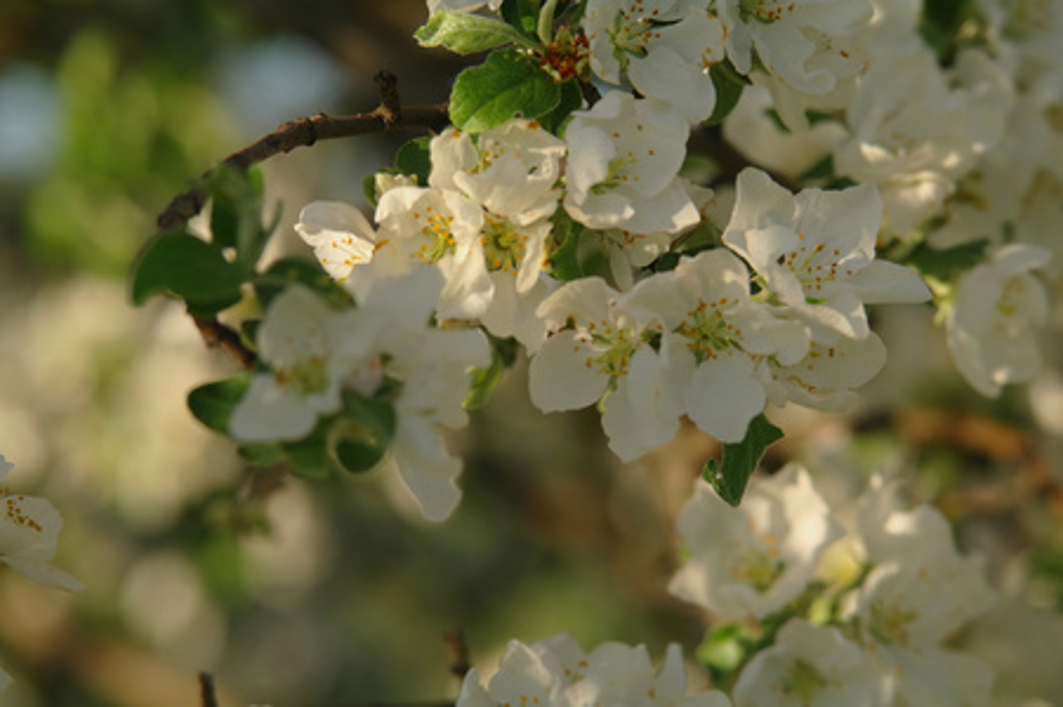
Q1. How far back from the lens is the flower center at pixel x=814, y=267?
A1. approximately 0.42 meters

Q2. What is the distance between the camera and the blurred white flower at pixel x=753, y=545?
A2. approximately 0.52 meters

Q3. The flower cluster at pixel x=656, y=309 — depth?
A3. approximately 0.41 meters

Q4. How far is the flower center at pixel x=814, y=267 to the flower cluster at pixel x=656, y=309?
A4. approximately 0.04 meters

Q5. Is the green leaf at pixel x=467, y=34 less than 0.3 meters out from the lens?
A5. no

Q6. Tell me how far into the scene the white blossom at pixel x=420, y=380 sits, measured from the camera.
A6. approximately 0.37 meters

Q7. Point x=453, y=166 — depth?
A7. approximately 0.42 meters

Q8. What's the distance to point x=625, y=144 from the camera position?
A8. approximately 0.42 meters

